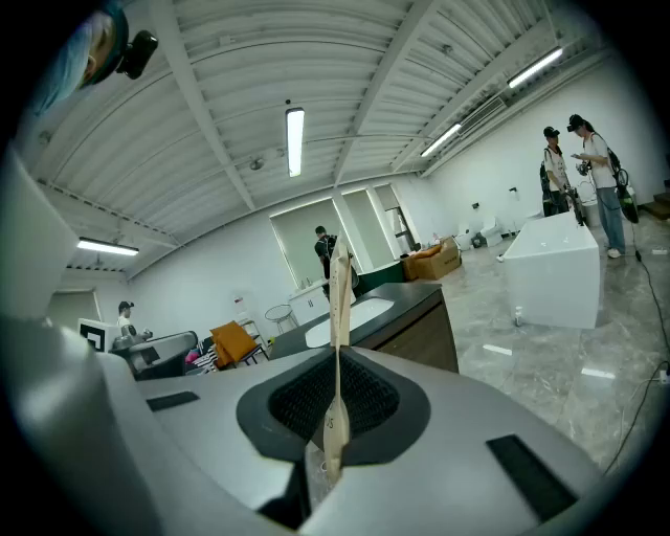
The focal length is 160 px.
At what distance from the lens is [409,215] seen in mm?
4155

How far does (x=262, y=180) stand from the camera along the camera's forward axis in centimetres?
254.2

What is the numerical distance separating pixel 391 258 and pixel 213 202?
166.25 inches

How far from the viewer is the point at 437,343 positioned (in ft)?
2.037

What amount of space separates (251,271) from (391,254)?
11.254ft

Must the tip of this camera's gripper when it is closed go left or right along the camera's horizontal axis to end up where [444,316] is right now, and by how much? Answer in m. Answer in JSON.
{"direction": "right", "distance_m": 0.502}

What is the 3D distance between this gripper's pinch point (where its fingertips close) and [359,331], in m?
0.532

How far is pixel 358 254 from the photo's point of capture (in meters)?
3.792

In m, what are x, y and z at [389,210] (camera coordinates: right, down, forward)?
(1.525, -1.730, 4.339)

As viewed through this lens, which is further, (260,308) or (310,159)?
(260,308)

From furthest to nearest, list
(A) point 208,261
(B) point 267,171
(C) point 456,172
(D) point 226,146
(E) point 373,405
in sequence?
(C) point 456,172
(A) point 208,261
(B) point 267,171
(D) point 226,146
(E) point 373,405

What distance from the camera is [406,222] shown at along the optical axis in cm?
430.4

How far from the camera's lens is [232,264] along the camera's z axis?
302.7 centimetres

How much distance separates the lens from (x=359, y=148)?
2703 millimetres

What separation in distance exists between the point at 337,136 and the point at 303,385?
311.9cm

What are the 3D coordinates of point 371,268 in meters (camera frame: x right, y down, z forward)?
(0.820, -0.039, 3.830)

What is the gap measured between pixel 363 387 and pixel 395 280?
338.1cm

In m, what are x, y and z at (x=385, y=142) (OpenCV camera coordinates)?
(1.016, -2.696, 2.745)

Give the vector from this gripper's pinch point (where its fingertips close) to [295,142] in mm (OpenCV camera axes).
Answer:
(-511, -1626, 1506)

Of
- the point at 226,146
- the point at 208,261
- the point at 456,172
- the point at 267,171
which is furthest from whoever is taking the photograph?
the point at 456,172

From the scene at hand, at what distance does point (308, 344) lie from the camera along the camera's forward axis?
25.06 inches

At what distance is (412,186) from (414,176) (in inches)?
16.92

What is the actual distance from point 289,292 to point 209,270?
1824 mm

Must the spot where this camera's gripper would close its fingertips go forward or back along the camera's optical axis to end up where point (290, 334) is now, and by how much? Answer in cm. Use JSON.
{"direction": "forward", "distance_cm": 77.3}

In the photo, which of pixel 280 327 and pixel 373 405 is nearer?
pixel 373 405

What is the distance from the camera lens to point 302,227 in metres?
3.571

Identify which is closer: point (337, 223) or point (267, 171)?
point (267, 171)
